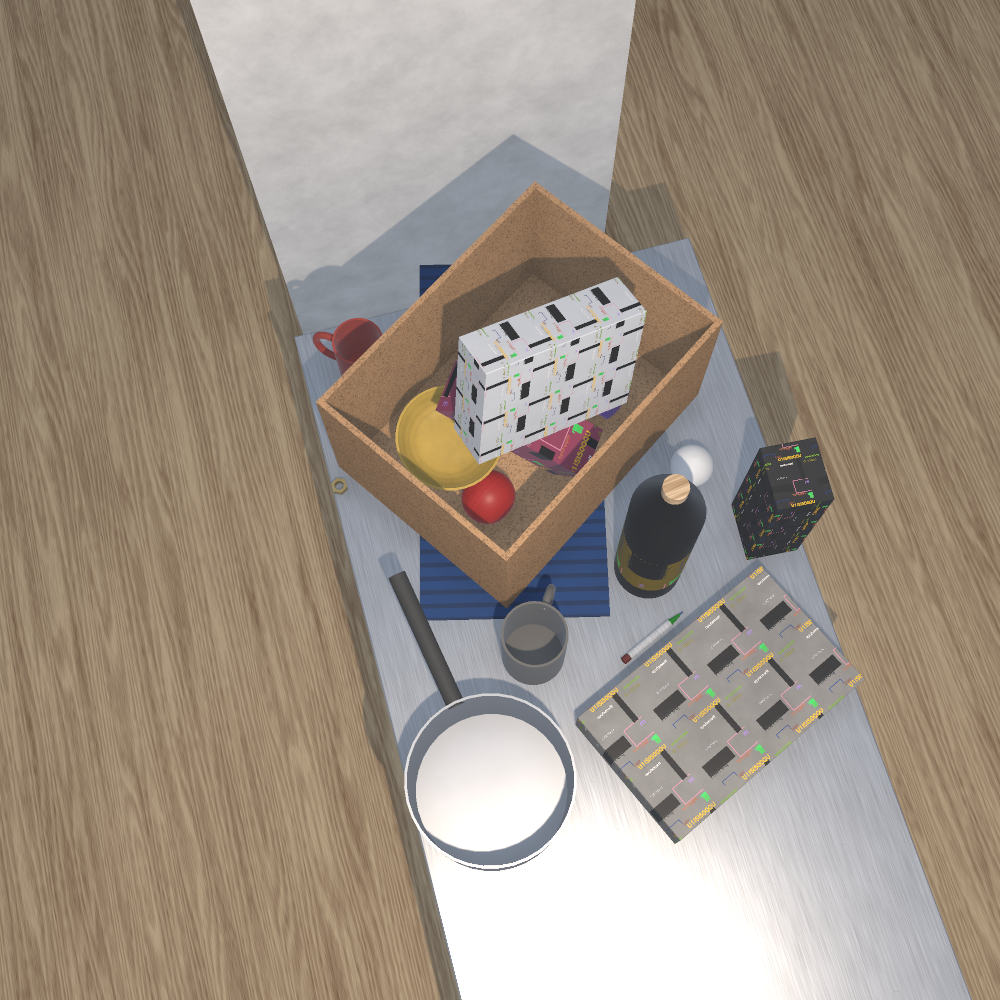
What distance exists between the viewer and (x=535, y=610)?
1.595 metres

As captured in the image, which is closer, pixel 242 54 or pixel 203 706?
pixel 242 54

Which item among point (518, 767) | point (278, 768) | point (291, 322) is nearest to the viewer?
point (518, 767)

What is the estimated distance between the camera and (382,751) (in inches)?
88.34

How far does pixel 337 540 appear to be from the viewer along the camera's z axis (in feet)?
7.773

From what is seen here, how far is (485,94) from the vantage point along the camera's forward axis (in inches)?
76.70

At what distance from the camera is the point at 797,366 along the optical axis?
247.6cm

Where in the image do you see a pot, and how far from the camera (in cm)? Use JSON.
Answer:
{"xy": [484, 767], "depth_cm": 160.5}

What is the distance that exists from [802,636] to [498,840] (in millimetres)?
452

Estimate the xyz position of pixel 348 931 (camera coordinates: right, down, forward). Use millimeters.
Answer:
(-252, 719, 2148)

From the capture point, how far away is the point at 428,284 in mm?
1827

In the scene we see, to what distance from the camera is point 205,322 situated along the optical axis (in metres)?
2.515

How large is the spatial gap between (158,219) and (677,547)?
61.49 inches

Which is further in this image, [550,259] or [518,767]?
[550,259]

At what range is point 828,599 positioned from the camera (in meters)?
2.327

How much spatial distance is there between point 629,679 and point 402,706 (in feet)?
0.952

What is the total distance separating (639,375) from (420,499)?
41.2cm

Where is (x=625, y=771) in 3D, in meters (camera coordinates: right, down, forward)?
(0.151, 0.327, 1.550)

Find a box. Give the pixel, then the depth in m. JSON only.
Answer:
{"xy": [781, 498], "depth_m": 1.501}
